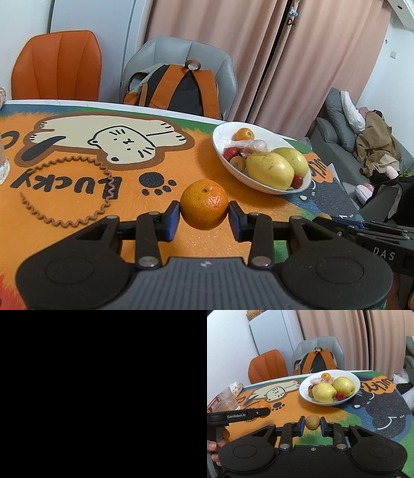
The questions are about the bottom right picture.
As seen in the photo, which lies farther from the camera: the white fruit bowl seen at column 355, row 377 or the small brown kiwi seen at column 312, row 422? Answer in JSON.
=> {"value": "white fruit bowl"}
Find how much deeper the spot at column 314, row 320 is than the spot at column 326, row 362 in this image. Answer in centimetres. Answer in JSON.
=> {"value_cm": 44.3}
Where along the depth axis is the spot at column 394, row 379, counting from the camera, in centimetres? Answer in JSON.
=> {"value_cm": 128.9}
